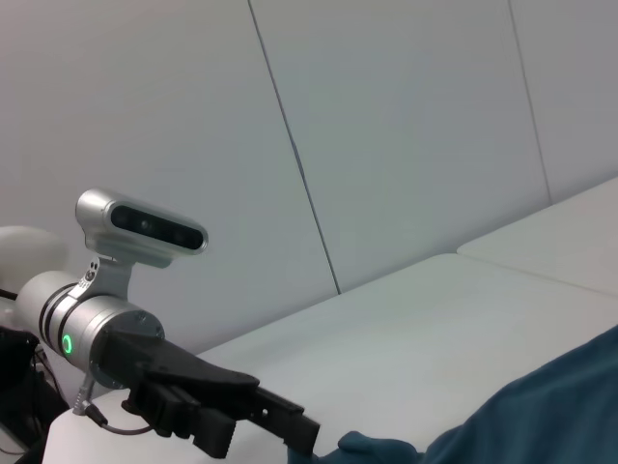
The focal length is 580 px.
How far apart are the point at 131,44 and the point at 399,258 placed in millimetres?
475

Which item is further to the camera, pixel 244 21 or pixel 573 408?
pixel 244 21

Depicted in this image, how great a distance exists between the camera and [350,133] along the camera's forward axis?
840mm

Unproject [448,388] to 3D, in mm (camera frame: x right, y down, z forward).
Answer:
(120, 137, 527)

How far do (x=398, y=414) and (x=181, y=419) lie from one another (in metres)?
0.22

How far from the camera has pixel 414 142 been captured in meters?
0.87

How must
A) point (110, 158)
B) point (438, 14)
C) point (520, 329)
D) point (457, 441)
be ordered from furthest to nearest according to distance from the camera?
point (438, 14) → point (110, 158) → point (520, 329) → point (457, 441)

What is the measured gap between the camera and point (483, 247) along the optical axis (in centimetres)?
85.4

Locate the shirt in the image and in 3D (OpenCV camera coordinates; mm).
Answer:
(540, 407), at (171, 131, 448)

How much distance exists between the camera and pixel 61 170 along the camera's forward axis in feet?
2.40

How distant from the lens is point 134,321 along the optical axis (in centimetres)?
45.9

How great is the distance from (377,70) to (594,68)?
373 mm

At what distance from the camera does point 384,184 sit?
2.848 feet

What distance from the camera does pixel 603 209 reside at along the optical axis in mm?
845

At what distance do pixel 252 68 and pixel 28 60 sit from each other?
10.60 inches

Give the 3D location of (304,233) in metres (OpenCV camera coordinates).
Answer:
(-0.015, -0.002, 0.842)

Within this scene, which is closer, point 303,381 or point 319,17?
point 303,381

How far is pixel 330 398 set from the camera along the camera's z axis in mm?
575
